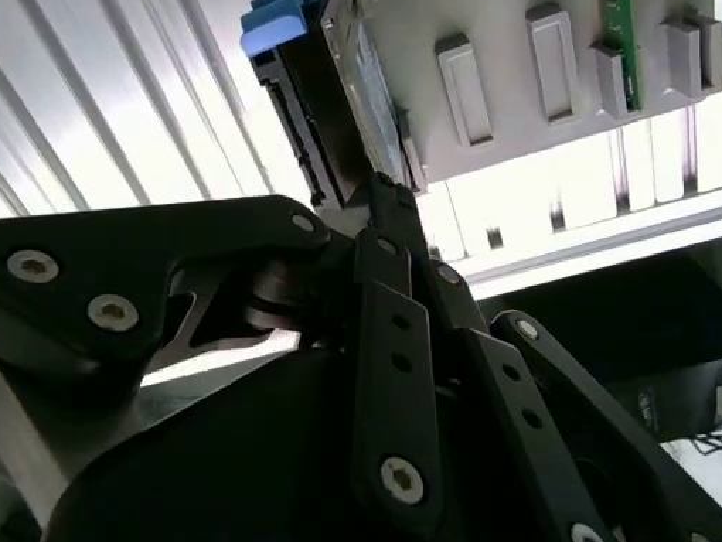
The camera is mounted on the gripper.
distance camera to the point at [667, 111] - 12.0 inches
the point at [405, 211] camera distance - 5.8 inches
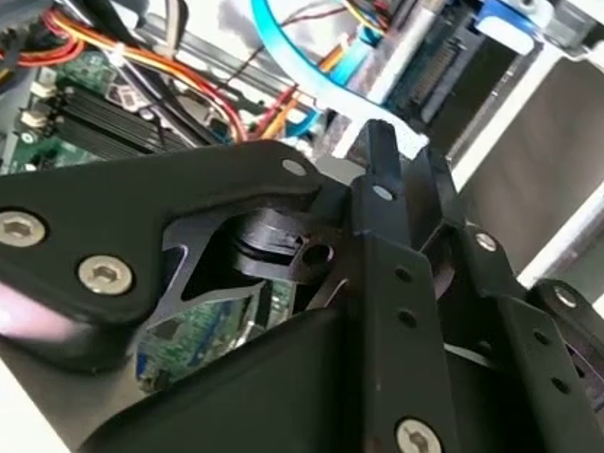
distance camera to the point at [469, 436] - 3.0 inches
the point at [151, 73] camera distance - 10.5 inches
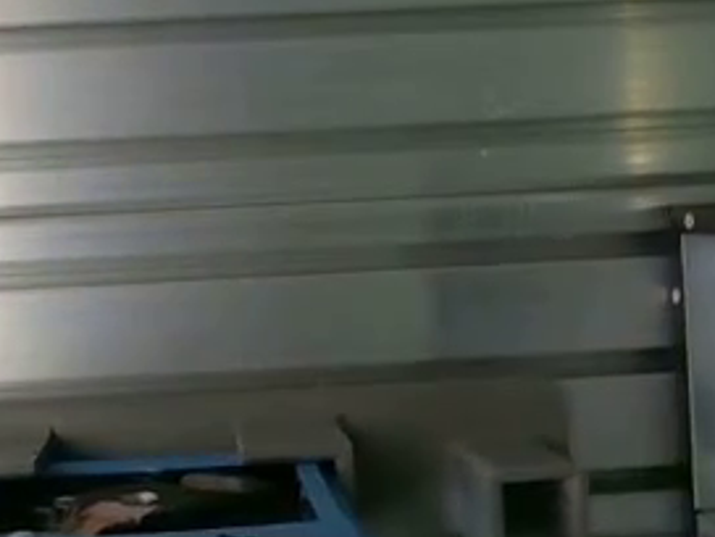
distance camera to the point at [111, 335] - 13.5 inches
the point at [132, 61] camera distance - 13.3 inches
